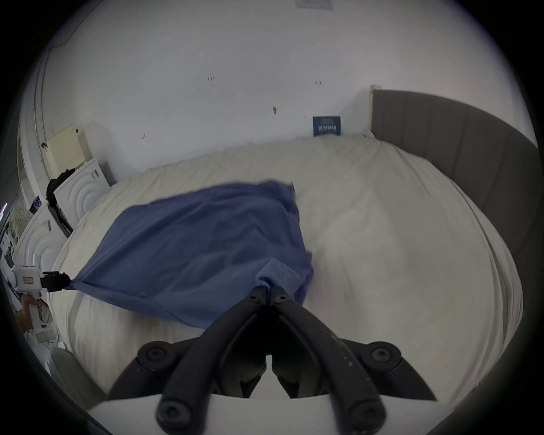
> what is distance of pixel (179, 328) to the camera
17.6 centimetres.
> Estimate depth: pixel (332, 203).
32.9 centimetres.
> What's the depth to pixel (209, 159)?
74.7 centimetres.
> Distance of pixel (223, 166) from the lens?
60.8 centimetres.
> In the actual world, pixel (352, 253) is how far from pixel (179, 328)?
29.5 centimetres.
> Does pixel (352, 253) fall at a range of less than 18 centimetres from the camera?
No.
